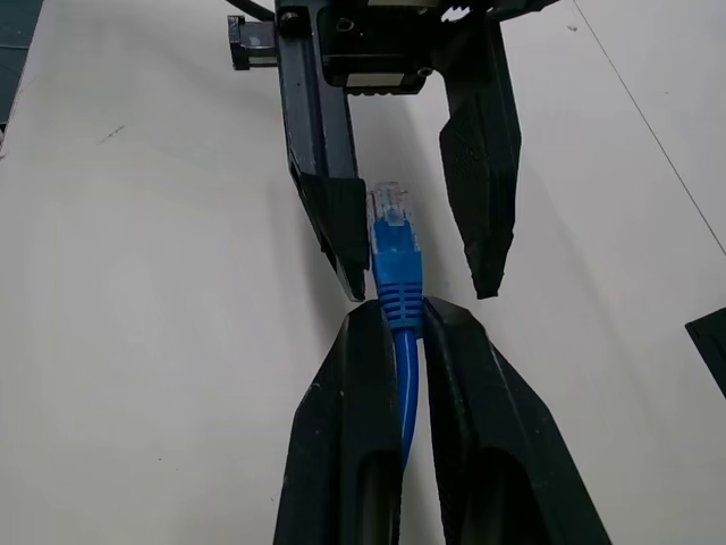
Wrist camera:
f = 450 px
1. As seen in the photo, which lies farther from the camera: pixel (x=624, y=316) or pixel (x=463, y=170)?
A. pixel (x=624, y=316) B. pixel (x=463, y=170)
A.
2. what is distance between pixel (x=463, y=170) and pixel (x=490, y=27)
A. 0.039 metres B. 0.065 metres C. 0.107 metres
A.
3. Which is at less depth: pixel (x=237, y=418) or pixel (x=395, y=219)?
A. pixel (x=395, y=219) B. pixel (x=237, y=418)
A.
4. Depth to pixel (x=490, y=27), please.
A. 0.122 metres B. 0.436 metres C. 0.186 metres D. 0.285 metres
A.
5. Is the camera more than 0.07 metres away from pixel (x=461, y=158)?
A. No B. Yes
B.
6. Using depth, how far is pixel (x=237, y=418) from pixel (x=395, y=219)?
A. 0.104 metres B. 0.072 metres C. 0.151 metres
A.
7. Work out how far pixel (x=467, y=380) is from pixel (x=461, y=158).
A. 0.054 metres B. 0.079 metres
B.
